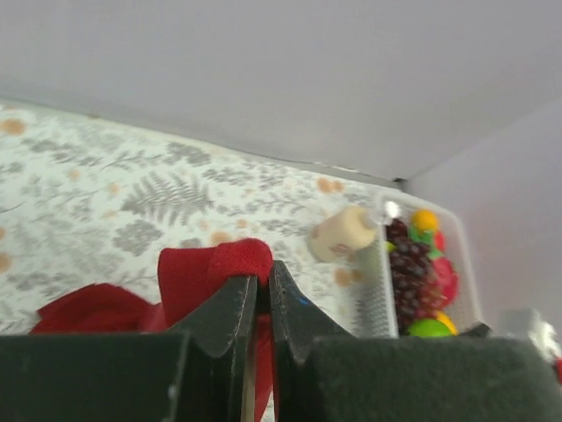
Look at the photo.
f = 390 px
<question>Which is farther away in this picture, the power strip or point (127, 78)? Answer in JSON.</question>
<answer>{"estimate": null}</answer>
<question>Point to the basket. Answer in JSON.</question>
<answer>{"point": [380, 296]}</answer>
